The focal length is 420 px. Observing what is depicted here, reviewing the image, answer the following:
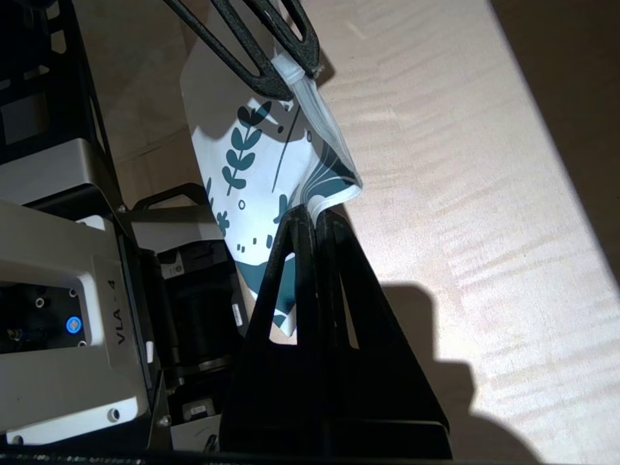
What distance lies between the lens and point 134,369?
365 mm

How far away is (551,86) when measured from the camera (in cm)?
25.6

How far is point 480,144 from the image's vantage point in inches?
10.09

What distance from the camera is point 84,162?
40.0 cm

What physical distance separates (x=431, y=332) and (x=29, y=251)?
0.890ft

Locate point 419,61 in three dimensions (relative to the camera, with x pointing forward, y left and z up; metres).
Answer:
(0.271, -0.069, 0.110)

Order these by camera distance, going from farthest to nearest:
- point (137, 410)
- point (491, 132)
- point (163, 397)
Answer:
point (163, 397) > point (137, 410) > point (491, 132)

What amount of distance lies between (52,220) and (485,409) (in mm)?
327

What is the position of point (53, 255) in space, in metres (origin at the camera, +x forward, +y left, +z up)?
(0.302, 0.197, -0.017)

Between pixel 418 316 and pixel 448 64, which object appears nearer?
pixel 418 316

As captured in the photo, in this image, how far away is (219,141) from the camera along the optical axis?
0.610 feet

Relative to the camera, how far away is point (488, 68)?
0.866 ft

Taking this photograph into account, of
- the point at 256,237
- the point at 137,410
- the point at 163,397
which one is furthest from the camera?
the point at 163,397

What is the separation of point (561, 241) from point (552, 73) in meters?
0.10

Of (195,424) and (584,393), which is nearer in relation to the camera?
(584,393)

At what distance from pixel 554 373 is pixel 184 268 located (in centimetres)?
73.6

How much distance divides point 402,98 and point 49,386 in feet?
0.97

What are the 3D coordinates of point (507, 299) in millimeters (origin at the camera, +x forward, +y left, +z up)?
(238, -109, -37)

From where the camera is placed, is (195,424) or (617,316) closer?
(617,316)

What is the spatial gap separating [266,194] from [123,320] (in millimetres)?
278

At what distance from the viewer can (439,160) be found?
0.26 meters

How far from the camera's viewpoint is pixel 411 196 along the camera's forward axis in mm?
256

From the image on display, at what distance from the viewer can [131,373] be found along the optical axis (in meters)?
0.36
